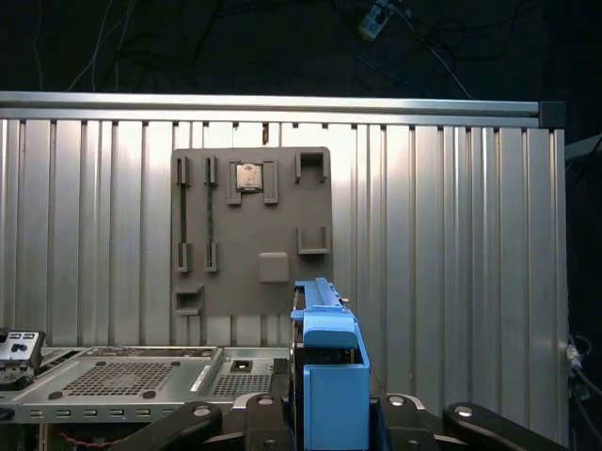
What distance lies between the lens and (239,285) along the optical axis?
483mm

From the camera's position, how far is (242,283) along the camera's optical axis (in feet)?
1.586

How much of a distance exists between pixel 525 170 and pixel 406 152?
0.559 feet

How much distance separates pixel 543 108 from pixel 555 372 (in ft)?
1.204

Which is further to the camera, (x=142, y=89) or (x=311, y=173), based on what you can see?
(x=142, y=89)

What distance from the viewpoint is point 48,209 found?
0.482 m

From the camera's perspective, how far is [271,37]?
1.338 meters

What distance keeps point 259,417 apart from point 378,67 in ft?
4.782

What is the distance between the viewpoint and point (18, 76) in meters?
1.309

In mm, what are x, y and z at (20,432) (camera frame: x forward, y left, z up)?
(452, 344, -248)

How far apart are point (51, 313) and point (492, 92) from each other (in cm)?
151.9

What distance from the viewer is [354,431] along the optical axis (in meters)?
0.107

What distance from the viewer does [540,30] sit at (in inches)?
54.68

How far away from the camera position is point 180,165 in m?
0.469

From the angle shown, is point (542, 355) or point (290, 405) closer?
point (290, 405)

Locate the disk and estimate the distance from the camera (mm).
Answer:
(331, 377), 108 mm

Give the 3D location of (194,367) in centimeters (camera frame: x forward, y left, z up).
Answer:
(40.0, 11.5, -14.8)

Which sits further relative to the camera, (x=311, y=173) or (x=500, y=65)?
(x=500, y=65)
